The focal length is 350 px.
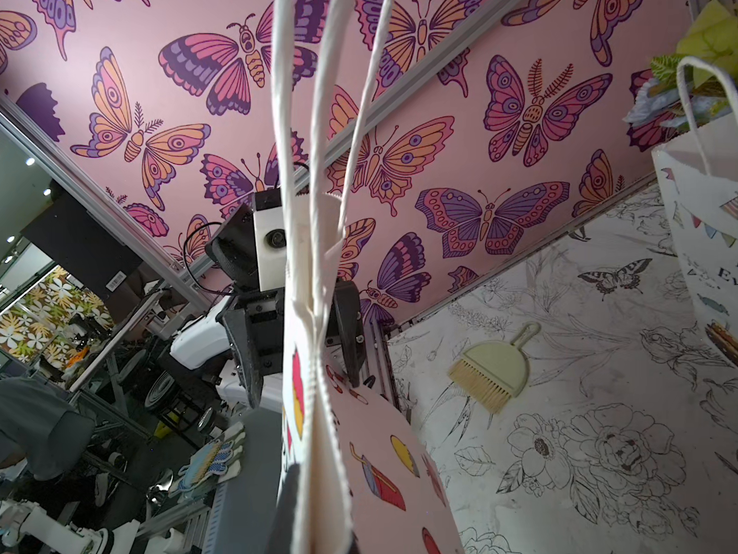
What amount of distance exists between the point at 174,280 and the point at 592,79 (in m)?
0.899

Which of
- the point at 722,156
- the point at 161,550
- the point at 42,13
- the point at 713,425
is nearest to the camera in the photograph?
the point at 722,156

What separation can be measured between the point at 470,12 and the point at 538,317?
48.3cm

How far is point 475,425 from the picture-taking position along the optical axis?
581 millimetres

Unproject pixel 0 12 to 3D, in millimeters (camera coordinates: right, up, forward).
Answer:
(-619, 417, 499)

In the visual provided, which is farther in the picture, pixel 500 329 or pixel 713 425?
pixel 500 329

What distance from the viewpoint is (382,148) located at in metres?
0.701

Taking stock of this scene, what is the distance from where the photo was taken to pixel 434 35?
626mm

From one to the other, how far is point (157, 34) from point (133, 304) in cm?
59.2

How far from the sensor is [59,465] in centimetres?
191.8

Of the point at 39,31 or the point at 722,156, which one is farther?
the point at 39,31

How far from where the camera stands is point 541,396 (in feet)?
1.837

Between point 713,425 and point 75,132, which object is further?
point 75,132

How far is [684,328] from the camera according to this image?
0.527 metres

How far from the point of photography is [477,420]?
23.05 inches

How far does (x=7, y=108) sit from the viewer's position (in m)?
0.554

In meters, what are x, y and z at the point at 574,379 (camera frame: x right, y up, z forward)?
(0.281, -0.135, 0.552)

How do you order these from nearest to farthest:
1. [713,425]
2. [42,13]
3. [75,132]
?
[713,425]
[42,13]
[75,132]

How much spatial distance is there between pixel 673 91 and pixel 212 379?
0.688 m

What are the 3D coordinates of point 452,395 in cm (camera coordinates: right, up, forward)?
(13.7, -19.2, 64.1)

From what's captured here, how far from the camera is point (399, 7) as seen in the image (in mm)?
599

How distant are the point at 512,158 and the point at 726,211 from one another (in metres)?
0.450

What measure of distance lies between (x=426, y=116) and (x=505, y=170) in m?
0.194
